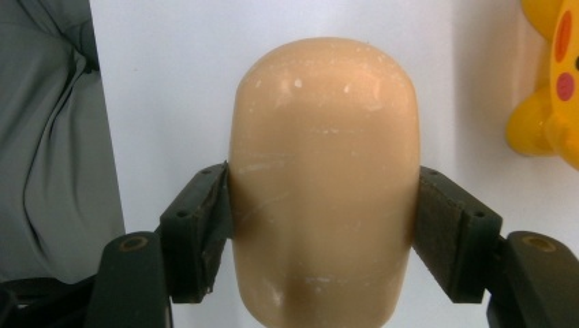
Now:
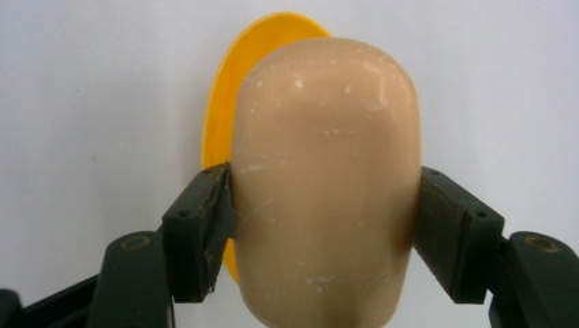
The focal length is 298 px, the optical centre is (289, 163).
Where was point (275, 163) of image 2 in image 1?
moved
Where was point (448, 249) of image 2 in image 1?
on the gripper
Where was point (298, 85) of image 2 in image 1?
moved
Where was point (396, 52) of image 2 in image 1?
out of view
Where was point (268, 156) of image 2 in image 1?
moved
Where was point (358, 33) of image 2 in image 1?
out of view
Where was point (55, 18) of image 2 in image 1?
out of view
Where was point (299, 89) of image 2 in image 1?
moved
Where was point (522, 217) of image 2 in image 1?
out of view
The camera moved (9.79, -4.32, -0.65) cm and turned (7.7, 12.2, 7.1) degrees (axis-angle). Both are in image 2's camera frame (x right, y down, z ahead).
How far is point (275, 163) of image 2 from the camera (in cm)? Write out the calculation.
Same point in image 1: it moved, so can't triangulate
Depth by eye ≈ 7.6 cm
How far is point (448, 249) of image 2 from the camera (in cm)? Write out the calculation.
Same point in image 1: it moves with the camera, so can't triangulate
Depth by eye ≈ 7.3 cm
